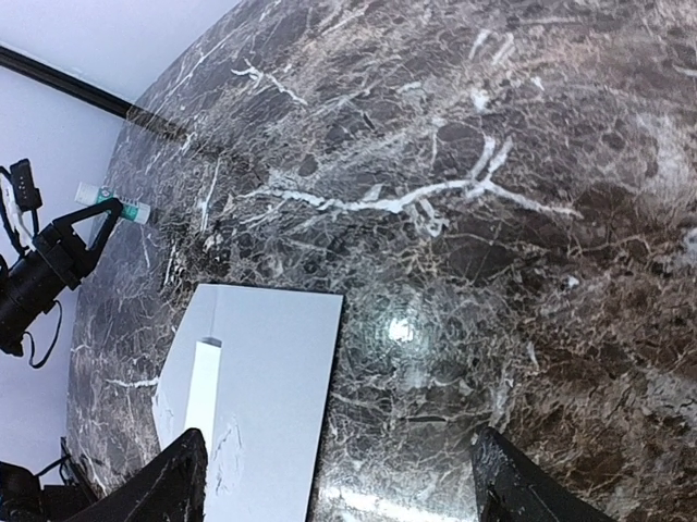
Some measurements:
Along the direction of approach, how far does the glue stick at <90, 195> lie ahead of the tips?
[A] 264 millimeters
[B] 378 millimeters
=> [A] 264 millimeters
sideways + vertical offset from gripper axis to the glue stick at <90, 195>
[A] left by 261 millimeters; up by 9 millimeters
[B] right by 261 millimeters; up by 9 millimeters
=> [A] left by 261 millimeters; up by 9 millimeters
